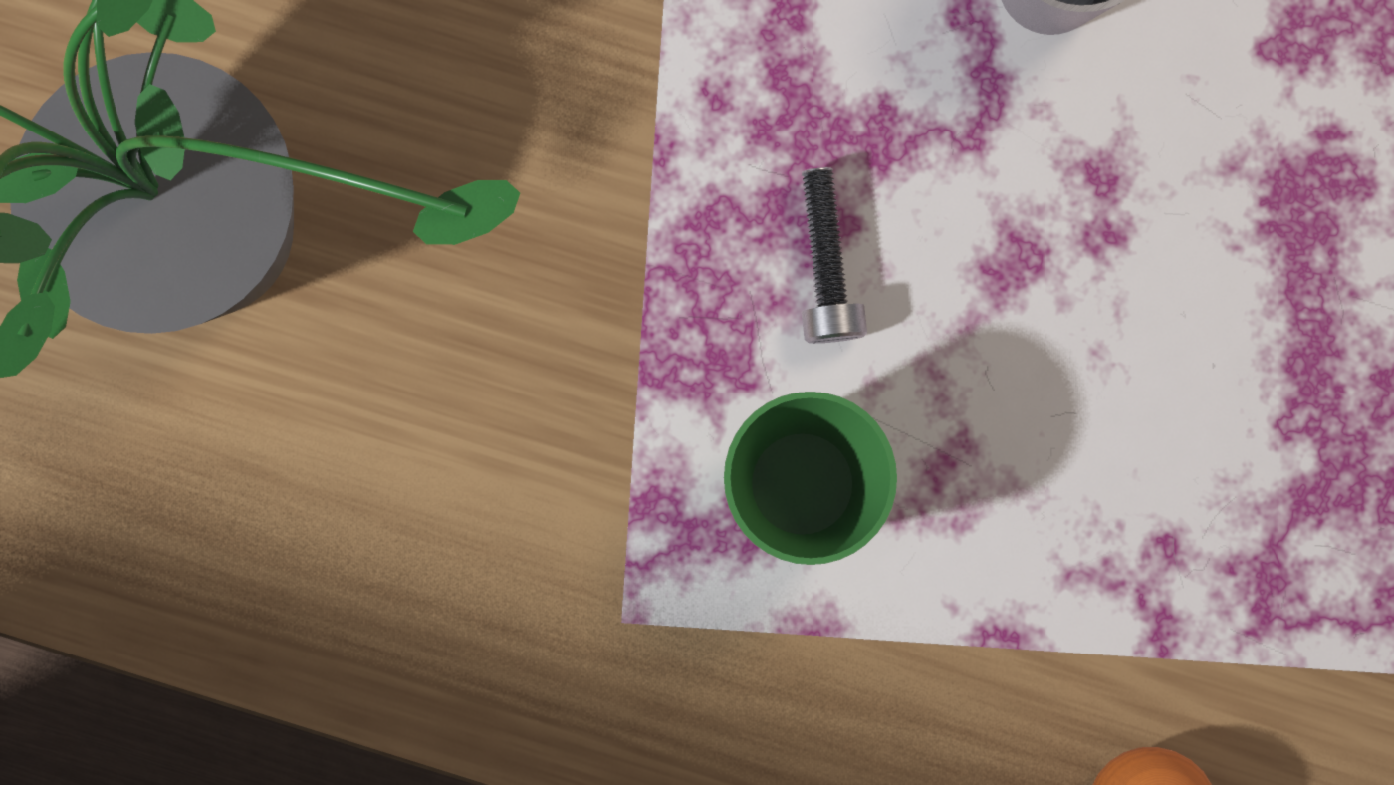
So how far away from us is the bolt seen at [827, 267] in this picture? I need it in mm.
1133 millimeters
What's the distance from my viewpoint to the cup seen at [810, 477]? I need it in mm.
1142 millimeters
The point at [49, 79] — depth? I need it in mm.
1160 millimeters
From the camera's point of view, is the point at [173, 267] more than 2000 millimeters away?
no
